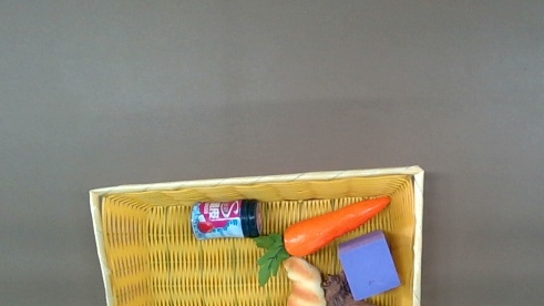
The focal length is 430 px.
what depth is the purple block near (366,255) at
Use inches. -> 19.9 in
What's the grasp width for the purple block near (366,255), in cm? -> 5.7 cm
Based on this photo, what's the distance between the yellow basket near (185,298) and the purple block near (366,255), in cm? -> 26.2 cm
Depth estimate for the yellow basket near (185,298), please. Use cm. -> 58.4 cm
